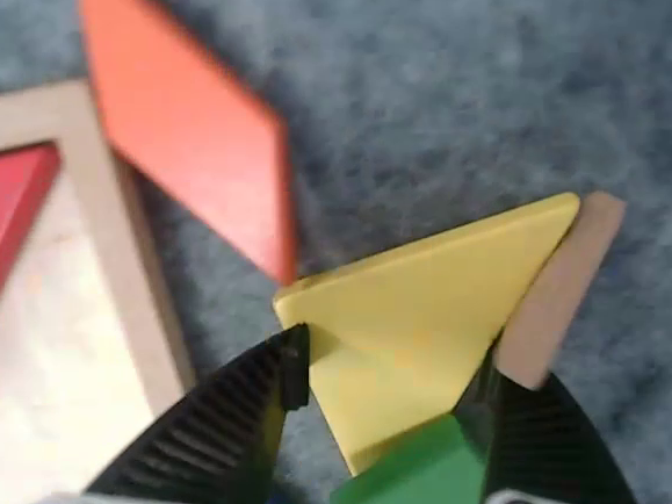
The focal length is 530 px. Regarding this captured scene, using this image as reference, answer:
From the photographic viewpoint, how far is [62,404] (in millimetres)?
131

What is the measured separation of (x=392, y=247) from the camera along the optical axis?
4.62 inches

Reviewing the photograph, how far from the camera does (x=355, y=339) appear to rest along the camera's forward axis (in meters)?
0.12

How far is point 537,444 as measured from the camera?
0.09 metres

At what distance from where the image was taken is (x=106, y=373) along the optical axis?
0.13 metres

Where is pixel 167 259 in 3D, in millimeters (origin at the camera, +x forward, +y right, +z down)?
(120, -38, 2)

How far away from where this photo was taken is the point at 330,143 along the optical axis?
0.11m

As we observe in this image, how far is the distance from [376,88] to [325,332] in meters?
0.05

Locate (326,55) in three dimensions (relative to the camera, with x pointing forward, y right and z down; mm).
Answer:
(103, -2, -38)

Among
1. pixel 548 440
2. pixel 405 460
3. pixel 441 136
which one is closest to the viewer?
pixel 548 440

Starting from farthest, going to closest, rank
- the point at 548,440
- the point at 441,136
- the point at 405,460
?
the point at 405,460 > the point at 441,136 > the point at 548,440

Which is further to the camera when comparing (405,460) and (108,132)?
(405,460)

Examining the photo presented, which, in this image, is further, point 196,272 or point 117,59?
point 196,272

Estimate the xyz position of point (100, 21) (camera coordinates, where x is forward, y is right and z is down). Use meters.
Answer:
(0.096, -0.043, -0.042)

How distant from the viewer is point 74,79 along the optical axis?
10.3 cm

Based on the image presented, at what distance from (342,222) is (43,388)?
0.09 m

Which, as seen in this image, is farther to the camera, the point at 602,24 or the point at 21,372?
the point at 21,372

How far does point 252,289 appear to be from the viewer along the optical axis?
4.80 inches

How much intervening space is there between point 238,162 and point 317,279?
31 mm

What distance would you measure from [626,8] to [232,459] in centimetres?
10.8

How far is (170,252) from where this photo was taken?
11.9 cm

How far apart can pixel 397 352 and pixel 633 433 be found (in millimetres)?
65
